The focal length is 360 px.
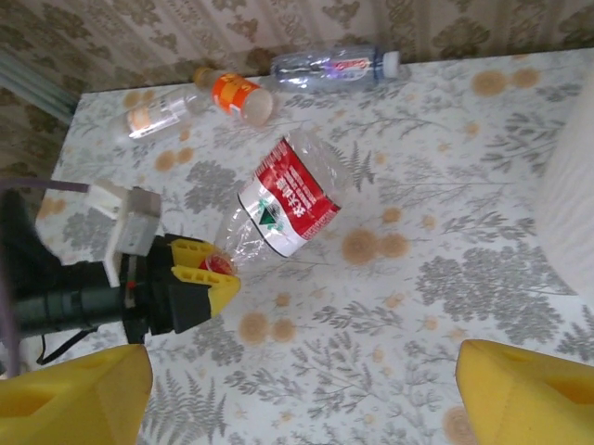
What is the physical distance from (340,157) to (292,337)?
248 millimetres

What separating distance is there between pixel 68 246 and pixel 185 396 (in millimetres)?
356

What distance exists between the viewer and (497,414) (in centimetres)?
7.7

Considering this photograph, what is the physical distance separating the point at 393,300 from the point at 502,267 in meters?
0.123

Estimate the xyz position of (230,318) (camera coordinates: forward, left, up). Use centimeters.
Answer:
(48.7, 9.3, -12.9)

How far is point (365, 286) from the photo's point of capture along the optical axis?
43.9cm

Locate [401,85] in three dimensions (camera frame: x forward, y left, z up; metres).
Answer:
(0.501, -0.141, 0.190)

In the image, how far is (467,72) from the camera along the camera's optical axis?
474mm

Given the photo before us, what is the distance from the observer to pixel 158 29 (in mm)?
537

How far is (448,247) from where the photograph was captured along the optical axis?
41.9cm

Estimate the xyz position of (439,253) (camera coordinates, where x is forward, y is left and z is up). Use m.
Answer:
(0.421, -0.163, -0.037)

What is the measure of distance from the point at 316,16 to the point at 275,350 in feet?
1.423

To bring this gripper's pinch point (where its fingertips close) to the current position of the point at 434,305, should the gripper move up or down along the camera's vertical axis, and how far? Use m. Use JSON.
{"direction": "down", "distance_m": 0.058}

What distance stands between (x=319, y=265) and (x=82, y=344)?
1.316ft

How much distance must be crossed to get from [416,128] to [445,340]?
0.266 m

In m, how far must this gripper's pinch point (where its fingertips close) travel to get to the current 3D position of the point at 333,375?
0.360

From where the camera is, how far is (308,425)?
1.359ft

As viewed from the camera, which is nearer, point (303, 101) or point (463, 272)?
point (463, 272)

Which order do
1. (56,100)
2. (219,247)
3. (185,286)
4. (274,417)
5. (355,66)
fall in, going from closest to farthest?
(185,286) < (219,247) < (274,417) < (355,66) < (56,100)

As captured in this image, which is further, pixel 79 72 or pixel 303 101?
pixel 79 72

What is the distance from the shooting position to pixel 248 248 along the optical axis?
0.320 metres

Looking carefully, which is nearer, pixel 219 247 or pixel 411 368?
pixel 219 247

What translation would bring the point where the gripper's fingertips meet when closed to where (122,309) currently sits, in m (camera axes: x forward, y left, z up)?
(0.194, 0.143, -0.034)

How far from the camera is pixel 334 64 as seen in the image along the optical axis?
1.606 feet

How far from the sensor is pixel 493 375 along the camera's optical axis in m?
0.078

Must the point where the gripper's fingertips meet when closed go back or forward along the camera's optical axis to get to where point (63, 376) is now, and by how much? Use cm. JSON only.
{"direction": "back", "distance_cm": 2.1}

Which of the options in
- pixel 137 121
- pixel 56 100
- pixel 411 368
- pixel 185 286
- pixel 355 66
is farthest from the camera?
pixel 56 100
